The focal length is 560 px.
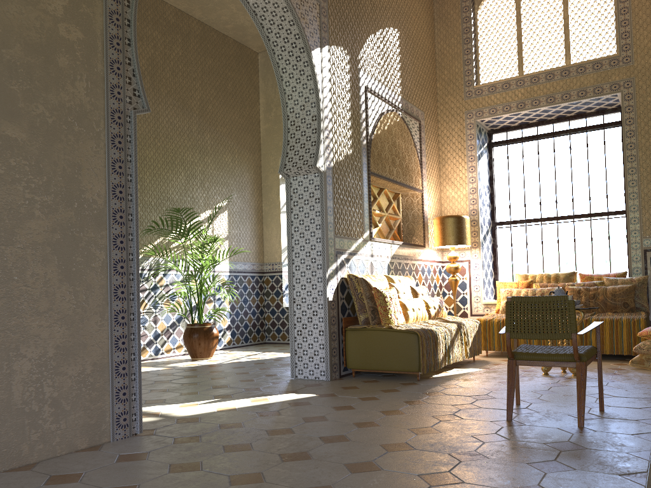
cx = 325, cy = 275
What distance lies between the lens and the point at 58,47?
4832 mm

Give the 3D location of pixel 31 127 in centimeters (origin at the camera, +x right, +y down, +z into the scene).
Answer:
(-240, -121, 460)

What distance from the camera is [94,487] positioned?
3874 millimetres

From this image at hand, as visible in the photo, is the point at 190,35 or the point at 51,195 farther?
the point at 190,35

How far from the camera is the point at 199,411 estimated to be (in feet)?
20.9

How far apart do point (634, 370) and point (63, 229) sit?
797cm

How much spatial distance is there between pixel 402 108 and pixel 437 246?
283 cm

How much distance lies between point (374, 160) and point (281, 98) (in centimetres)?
207

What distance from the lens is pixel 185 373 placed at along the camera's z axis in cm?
967

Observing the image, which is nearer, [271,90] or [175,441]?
[175,441]

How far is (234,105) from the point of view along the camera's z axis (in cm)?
1454

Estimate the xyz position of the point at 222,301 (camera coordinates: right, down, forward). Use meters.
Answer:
(-2.54, 0.64, 13.83)

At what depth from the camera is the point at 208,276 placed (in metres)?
11.6

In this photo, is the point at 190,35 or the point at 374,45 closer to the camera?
the point at 374,45

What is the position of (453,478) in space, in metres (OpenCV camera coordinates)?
(0.87, 1.38, 3.84)

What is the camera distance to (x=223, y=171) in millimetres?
14077

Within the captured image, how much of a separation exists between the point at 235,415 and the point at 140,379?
1.18m

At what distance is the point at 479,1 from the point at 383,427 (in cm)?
1079

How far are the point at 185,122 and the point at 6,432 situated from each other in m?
9.98

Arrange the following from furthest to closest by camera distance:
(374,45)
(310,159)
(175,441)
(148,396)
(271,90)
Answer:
(271,90) → (374,45) → (310,159) → (148,396) → (175,441)

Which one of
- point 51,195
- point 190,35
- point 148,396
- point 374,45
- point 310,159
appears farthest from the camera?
point 190,35

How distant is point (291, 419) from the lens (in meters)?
5.82

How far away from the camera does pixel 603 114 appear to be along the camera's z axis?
1183 centimetres
